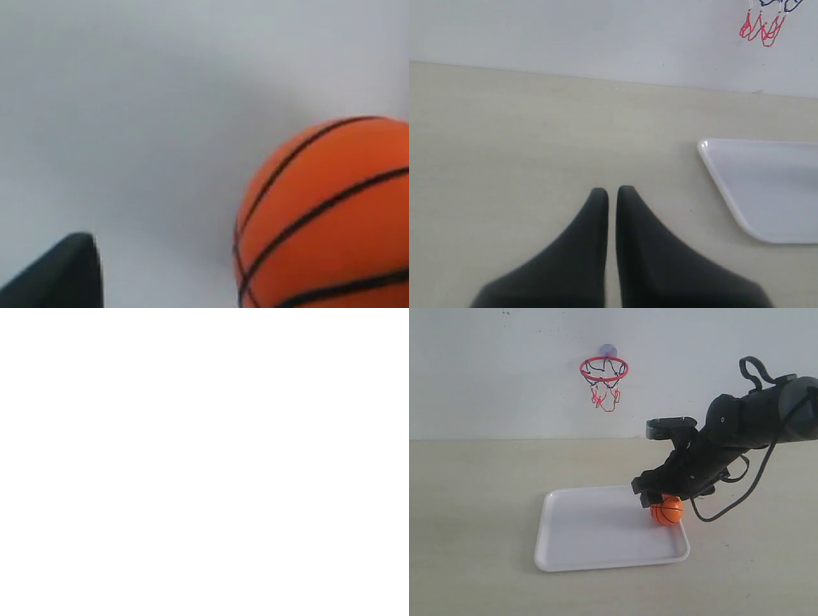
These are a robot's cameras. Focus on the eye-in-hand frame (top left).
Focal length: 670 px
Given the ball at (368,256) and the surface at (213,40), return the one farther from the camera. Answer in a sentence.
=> The surface at (213,40) is farther.
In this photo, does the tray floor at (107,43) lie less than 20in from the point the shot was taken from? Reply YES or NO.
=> YES
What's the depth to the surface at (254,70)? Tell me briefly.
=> Roughly 7.4in from the viewpoint.
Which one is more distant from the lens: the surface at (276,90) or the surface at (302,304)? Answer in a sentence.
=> It would be the surface at (276,90).
